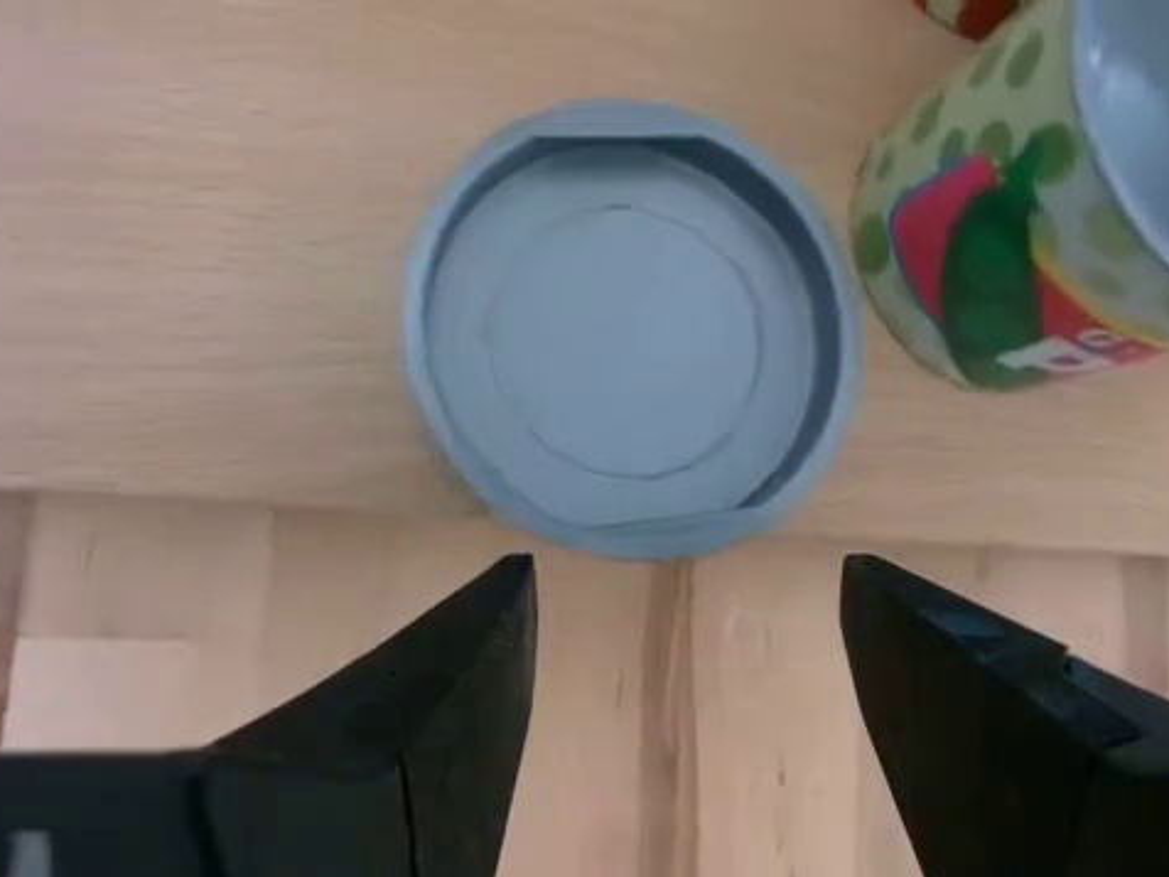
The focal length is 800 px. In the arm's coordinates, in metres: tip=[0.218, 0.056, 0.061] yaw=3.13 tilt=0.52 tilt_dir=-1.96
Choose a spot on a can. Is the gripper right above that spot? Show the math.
Can: pixel (1135, 197)
Spot straight below the gripper: (605, 568)
Error right in the image ≈ 0.049 m
Error up in the image ≈ 0.049 m
Image right, in the arm's axes = (cos(yaw), sin(yaw)) = (cos(3.13), sin(3.13)) = (-1.000, 0.012)
Image up, in the arm's axes = (-sin(yaw), cos(yaw)) = (-0.012, -1.000)
Move = error right · image right + error up · image up = 0.049 · (-1.000, 0.012) + 0.049 · (-0.012, -1.000) = (-0.050, -0.048) m
Goal = tip + move = (0.218, 0.056) + (-0.050, -0.048) = (0.168, 0.008) m
Length of the move = √((-0.050)² + (-0.048)²) = 0.069 m
Lined up (within 0.02 m)? 0.069 ≥ 0.02, so no
